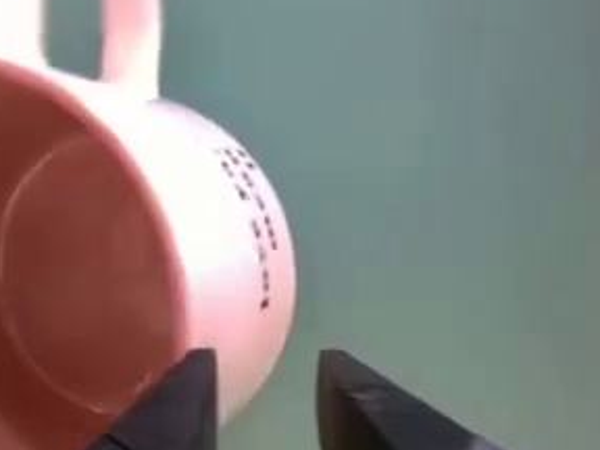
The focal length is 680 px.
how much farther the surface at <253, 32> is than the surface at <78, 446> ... 2.9 cm.
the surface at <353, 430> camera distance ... 8.6 cm.
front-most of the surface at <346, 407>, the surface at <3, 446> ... The surface at <346, 407>.
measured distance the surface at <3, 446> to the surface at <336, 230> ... 10.3 cm.
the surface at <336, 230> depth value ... 18.8 cm.
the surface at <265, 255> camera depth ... 14.5 cm.
